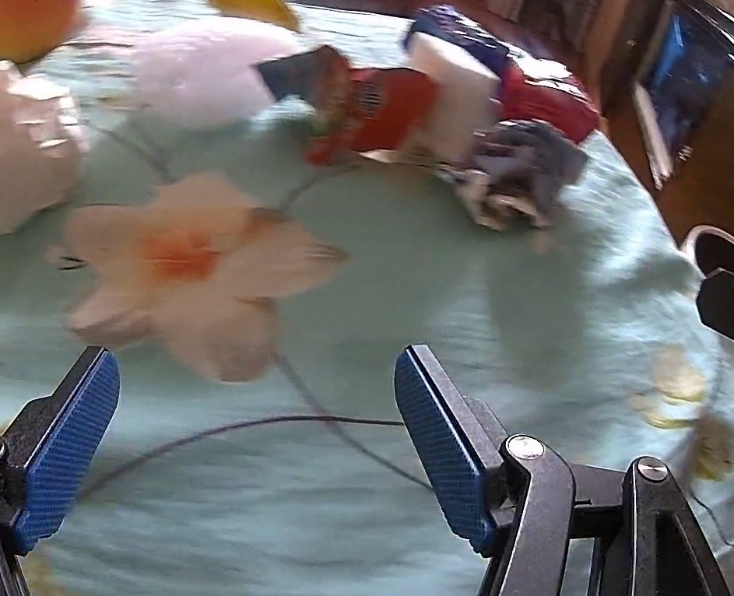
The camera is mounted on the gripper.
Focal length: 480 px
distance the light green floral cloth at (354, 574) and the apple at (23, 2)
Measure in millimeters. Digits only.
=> 334
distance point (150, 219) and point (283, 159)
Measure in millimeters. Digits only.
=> 74
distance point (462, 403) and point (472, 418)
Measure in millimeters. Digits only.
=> 5
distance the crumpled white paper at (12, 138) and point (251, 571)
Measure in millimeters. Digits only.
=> 164
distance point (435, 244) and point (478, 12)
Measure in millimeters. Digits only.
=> 2409
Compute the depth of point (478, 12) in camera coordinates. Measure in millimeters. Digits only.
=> 2099
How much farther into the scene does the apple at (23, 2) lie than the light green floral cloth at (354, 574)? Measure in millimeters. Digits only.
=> 71
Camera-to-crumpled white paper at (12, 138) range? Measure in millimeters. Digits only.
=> 129
